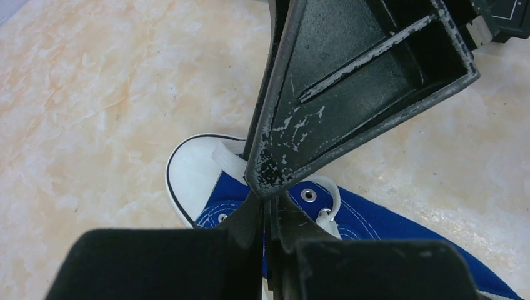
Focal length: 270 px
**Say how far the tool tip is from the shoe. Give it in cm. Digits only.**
6.9

